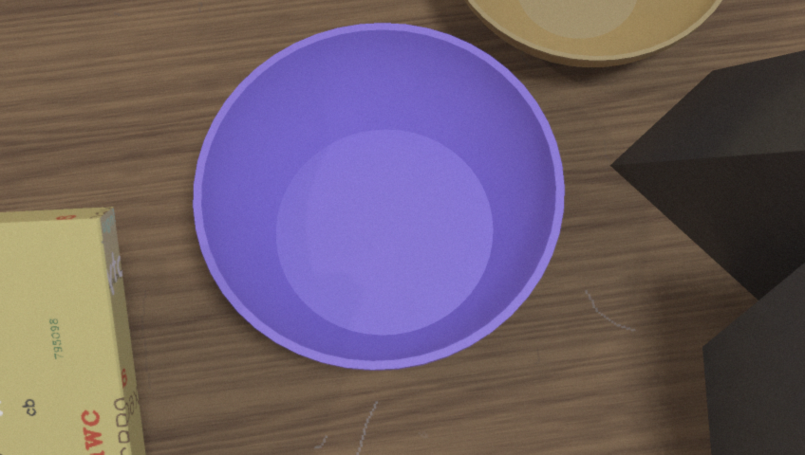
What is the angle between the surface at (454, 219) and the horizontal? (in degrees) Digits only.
0

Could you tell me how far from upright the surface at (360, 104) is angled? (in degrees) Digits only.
30

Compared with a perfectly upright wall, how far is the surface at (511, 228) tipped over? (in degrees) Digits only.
30

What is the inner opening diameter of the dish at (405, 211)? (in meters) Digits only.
0.088

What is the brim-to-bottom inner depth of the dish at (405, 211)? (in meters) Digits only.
0.033

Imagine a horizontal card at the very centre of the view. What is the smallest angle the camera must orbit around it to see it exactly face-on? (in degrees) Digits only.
19

